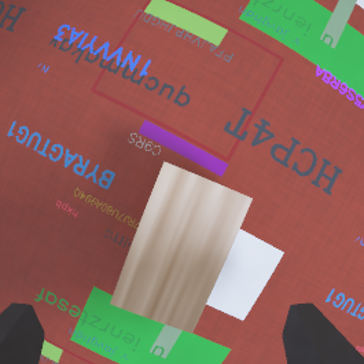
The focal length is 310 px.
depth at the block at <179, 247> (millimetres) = 85
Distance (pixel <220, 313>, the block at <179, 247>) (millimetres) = 55
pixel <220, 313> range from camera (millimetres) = 122
